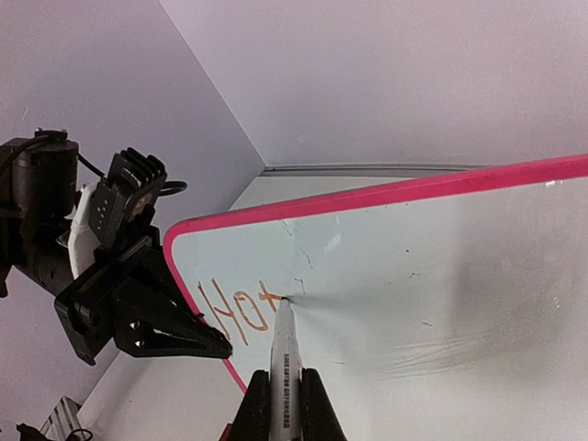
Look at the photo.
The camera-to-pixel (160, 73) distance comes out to 60.5 cm.
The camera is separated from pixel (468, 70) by 38.3 cm.
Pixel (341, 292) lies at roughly 12.9 cm from the camera.
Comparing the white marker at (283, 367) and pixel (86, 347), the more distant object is pixel (86, 347).
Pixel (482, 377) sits 11.9 cm from the camera.
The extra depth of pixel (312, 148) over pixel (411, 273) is 59.8 cm.
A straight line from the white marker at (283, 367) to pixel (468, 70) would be 48.3 cm long.
